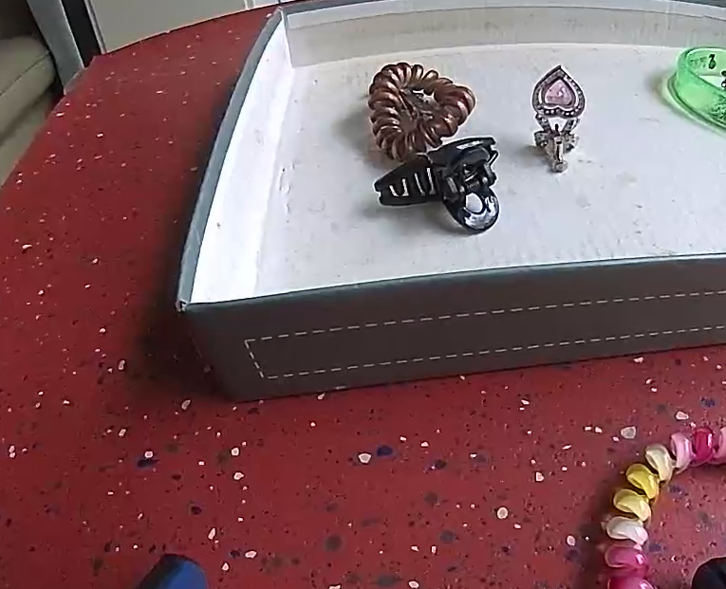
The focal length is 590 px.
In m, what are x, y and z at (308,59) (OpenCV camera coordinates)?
(-0.031, -0.124, 0.290)

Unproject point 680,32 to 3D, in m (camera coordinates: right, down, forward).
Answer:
(0.167, -0.154, 0.268)

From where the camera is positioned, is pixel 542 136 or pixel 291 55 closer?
pixel 542 136

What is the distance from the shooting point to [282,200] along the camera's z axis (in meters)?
0.207

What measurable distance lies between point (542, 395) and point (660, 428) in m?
0.031

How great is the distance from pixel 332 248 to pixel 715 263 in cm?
11.2

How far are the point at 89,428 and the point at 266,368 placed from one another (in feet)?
0.208

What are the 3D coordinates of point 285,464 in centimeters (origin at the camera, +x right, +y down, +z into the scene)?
(-1.9, 4.0, 13.6)

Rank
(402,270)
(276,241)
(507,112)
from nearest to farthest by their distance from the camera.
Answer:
1. (402,270)
2. (276,241)
3. (507,112)

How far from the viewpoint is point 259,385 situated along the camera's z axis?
0.471 feet

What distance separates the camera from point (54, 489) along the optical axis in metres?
0.144

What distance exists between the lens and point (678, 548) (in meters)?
0.104

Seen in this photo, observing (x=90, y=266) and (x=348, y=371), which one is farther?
(x=90, y=266)

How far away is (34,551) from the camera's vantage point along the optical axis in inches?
5.16

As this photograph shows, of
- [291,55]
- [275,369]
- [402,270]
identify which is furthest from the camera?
[291,55]

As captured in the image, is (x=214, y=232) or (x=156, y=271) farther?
(x=156, y=271)

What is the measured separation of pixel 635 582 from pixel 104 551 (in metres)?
0.125

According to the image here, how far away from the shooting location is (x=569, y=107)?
7.27 inches

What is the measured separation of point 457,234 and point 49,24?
97.9 cm

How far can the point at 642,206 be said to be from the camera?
6.94 inches

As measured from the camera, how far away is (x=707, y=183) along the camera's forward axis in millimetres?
182

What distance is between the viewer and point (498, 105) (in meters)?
0.232

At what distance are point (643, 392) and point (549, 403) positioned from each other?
0.025 metres
